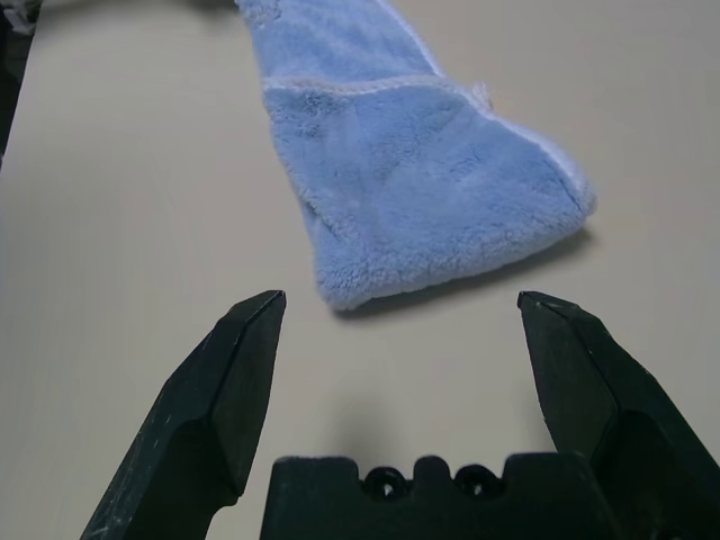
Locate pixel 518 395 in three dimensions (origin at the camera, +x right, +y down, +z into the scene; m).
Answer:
(0.065, 0.050, 0.174)

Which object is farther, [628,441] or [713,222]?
[713,222]

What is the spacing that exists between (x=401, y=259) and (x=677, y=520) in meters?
0.14

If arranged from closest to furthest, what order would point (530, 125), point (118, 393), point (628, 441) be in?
point (628, 441) < point (118, 393) < point (530, 125)

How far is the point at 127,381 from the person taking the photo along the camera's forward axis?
0.590ft

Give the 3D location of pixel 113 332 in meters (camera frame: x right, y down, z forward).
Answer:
(-0.105, 0.028, 0.193)

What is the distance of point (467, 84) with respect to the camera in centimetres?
29.5

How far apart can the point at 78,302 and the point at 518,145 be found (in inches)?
8.96

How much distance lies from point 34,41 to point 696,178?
46.8cm

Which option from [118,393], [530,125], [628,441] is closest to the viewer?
[628,441]

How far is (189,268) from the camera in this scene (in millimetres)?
213

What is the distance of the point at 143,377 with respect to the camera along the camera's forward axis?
0.18 meters

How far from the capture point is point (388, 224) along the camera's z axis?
0.21 metres

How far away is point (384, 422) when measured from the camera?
169 millimetres

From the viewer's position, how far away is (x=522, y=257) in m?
0.20

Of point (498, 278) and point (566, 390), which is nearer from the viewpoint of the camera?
point (566, 390)

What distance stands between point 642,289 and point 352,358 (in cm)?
13.7

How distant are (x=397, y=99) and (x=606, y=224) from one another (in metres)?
0.14

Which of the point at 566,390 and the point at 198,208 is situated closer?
the point at 566,390

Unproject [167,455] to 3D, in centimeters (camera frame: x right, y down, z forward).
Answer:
(-2.9, 2.9, 7.0)

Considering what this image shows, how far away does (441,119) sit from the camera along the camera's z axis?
25.4 centimetres

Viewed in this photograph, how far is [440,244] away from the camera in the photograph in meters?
0.20

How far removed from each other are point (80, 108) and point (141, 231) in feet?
0.42
